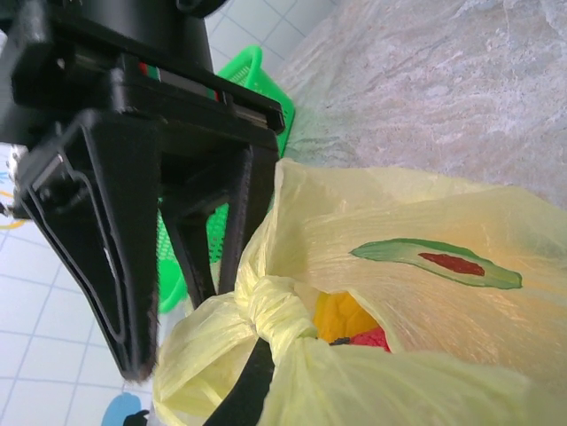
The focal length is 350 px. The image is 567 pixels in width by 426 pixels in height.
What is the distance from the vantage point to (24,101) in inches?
4.22

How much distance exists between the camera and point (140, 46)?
0.105 meters

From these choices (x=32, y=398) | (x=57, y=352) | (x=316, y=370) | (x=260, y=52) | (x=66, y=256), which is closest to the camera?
(x=316, y=370)

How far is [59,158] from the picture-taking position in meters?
0.105

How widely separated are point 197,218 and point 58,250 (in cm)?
6.0

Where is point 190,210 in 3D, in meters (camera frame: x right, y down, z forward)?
(-0.042, -0.002, 0.157)

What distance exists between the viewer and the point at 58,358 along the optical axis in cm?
54.5

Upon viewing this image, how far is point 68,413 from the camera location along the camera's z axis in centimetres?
52.8

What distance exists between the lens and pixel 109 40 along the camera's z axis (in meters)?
0.098

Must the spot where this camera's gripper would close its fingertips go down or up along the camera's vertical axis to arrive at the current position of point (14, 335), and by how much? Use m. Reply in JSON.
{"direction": "down", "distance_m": 0.150}

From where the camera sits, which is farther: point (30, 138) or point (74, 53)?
point (30, 138)

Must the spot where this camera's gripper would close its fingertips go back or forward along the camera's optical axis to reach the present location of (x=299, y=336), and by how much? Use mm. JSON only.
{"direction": "back", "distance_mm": 18}

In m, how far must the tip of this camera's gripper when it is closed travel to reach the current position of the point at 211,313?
0.044

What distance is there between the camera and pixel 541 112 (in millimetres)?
228

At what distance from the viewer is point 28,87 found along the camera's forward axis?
0.340ft

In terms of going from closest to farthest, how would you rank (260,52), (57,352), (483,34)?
1. (483,34)
2. (260,52)
3. (57,352)

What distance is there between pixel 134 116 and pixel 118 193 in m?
0.023

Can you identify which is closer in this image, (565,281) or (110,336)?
(110,336)

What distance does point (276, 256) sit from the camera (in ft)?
0.412

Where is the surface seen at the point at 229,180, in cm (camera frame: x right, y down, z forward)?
(-2.1, -1.4, 14.1)

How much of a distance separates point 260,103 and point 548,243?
0.578ft

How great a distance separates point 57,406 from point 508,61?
2.318 ft

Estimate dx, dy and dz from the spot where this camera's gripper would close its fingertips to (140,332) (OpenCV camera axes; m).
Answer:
(-0.044, 0.002, 0.007)

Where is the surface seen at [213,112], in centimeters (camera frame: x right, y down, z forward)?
(-2.4, -3.6, 12.1)

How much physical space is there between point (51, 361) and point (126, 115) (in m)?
0.603

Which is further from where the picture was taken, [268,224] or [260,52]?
[260,52]
